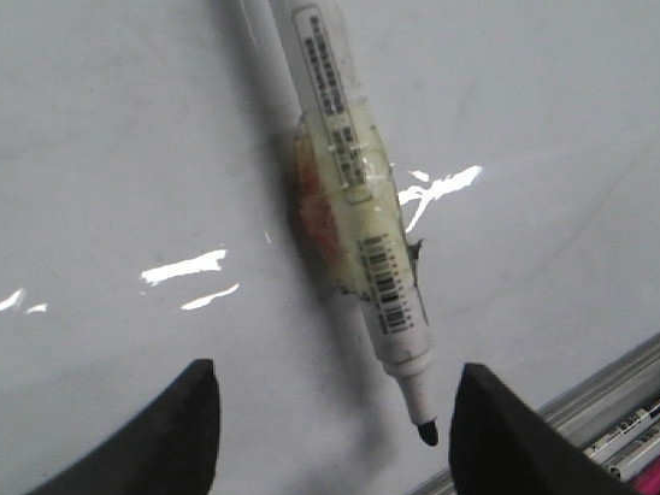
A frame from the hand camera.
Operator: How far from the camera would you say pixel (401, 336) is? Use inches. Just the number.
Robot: 6.0
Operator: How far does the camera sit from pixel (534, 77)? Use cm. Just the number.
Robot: 20.3
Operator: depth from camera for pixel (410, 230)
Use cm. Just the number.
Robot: 17.6
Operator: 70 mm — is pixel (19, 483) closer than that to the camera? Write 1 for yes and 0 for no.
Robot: 0
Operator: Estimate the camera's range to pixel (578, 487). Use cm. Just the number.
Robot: 7.4
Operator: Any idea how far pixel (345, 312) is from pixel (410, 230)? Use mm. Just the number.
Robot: 32
